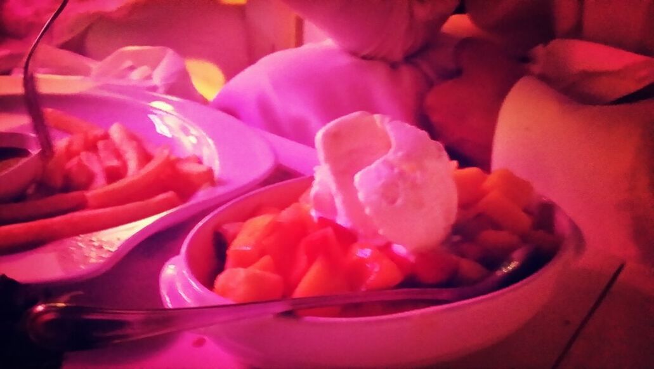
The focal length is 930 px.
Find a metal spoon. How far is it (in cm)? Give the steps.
Location: (169, 321)
Edges: (28, 332), (526, 269)
Span in the image = sqrt((526 - 28)^2 + (332 - 269)^2) = 502 px
Real span ≈ 15.5 cm
Depth = focal length * real span / span in the image = 930 * 15.5 / 502 = 28.7 cm
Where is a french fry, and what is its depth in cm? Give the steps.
Location: (134, 183)
Edges: (89, 207), (170, 167)
Span in the image = sqrt((170 - 89)^2 + (207 - 167)^2) = 90 px
Real span ≈ 4.3 cm
Depth = focal length * real span / span in the image = 930 * 4.3 / 90 = 44.4 cm
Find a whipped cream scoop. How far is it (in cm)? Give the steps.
Location: (384, 181)
Edges: (316, 135), (450, 224)
Span in the image = sqrt((450 - 316)^2 + (224 - 135)^2) = 161 px
Real span ≈ 5.7 cm
Depth = focal length * real span / span in the image = 930 * 5.7 / 161 = 32.9 cm
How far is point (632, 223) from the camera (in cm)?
49.6
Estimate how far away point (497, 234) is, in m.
0.335
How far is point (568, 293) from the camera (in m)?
0.367
